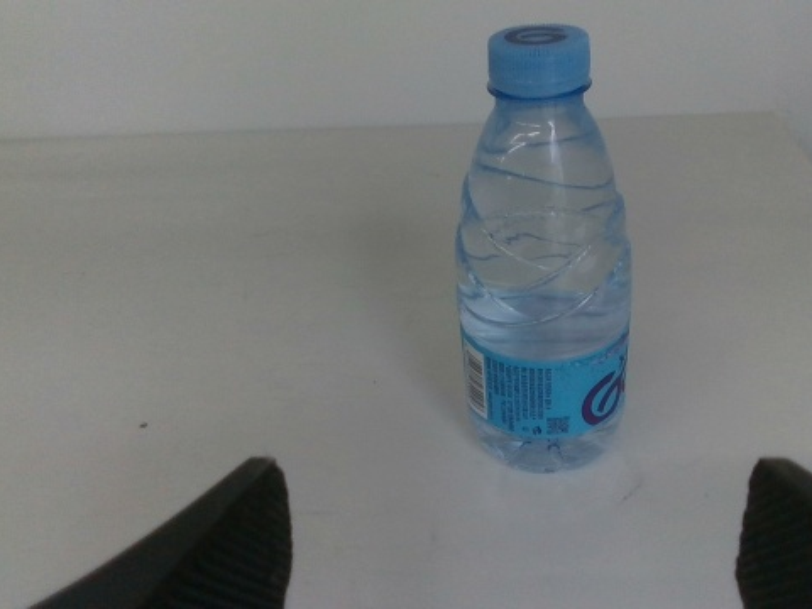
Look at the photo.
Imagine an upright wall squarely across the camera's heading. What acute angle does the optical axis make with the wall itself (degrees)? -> 55
